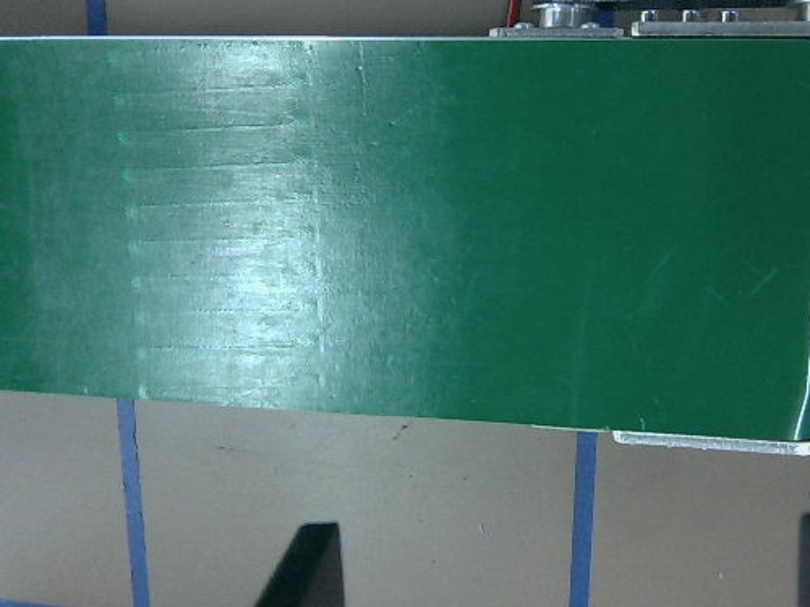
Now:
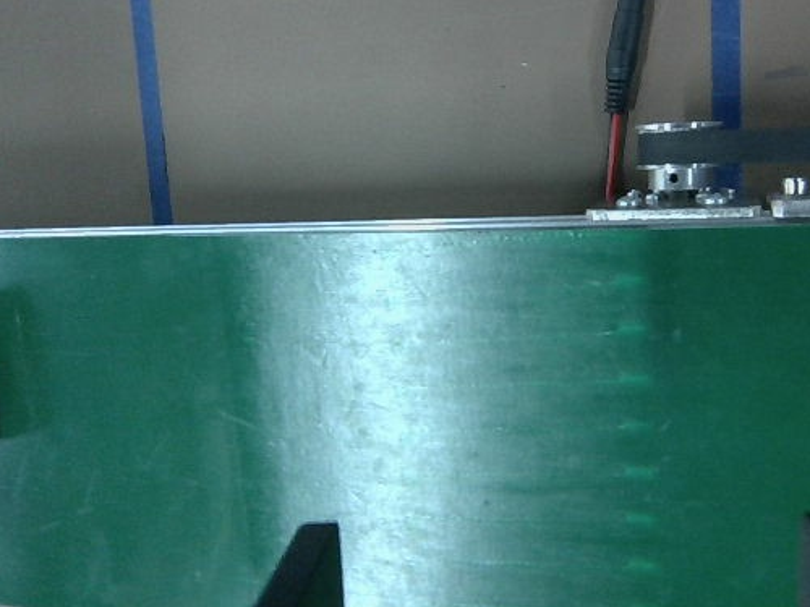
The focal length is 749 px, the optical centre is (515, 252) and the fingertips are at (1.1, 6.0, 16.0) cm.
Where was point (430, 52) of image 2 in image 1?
out of view
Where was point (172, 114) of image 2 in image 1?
out of view
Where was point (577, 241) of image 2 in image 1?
[476, 52]
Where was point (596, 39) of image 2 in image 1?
out of view
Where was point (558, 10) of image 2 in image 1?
out of view
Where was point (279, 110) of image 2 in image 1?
out of view
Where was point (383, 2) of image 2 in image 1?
out of view
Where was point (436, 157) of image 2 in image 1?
[360, 3]
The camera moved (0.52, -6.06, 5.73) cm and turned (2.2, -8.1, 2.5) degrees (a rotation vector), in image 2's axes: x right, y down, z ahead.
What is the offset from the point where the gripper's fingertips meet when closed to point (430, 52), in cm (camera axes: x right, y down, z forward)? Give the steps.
Match in image 1: out of view, so can't triangulate
Depth by eye ≈ 29.3 cm
Right of the camera = (x − centre x) × depth ÷ focal length = (430 − 515) × 29.3 ÷ 749 = -3.3 cm
Down from the camera = (y − centre y) × depth ÷ focal length = (52 − 252) × 29.3 ÷ 749 = -7.8 cm
Offset = (right, down, depth) − fingertips = (-3.3, -7.8, 29.3) − (1.1, 6.0, 16.0) = (-4.4, -13.8, 13.3) cm
If I closed now, would that point be between the fingertips? no
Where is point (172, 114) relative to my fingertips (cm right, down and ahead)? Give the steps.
Match in image 1: out of view, so can't triangulate
Depth by eye ≈ 32.6 cm
Right of the camera = (x − centre x) × depth ÷ focal length = (172 − 515) × 32.6 ÷ 749 = -14.9 cm
Down from the camera = (y − centre y) × depth ÷ focal length = (114 − 252) × 32.6 ÷ 749 = -6.0 cm
Offset = (right, down, depth) − fingertips = (-14.9, -6.0, 32.6) − (1.1, 6.0, 16.0) = (-16.0, -12.0, 16.6) cm
If I closed now, would that point be between the fingertips? no
